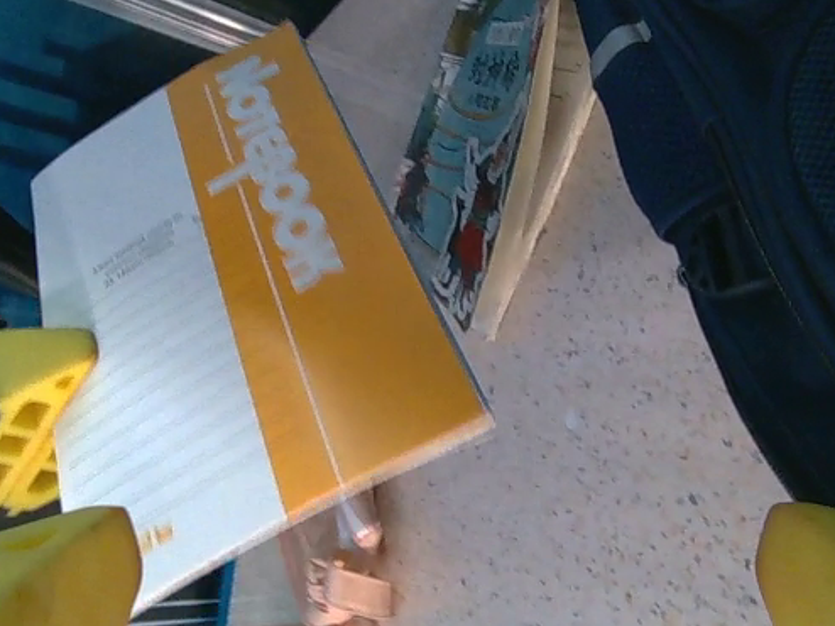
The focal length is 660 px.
> Would cropping away the left half of the photo leave the notebook at pixel column 247, row 305 in it?
no
> To hold on to the notebook at pixel column 247, row 305 for as long as possible while panning, which way should the camera go, left or right?
left
> If the camera moved only as far as the notebook at pixel column 247, row 305 is away, would it still fall short of the illustrated book at pixel column 494, row 136?
yes
> Trimming the picture strip by strip from its top, does the illustrated book at pixel column 494, row 136 survive longer than the notebook at pixel column 247, row 305?
no
